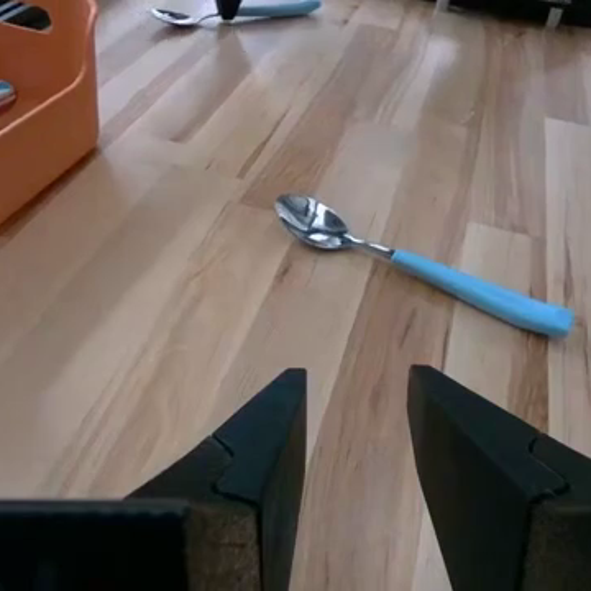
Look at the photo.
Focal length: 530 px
State the lateral offset of the light blue spoon handle at 532,314 with respect to the gripper tips. Measure in cm. Number only. Use signs: + is right. -> +8.8
gripper pushed 20 centimeters where it points... still short of the light blue spoon handle at 532,314? -> No
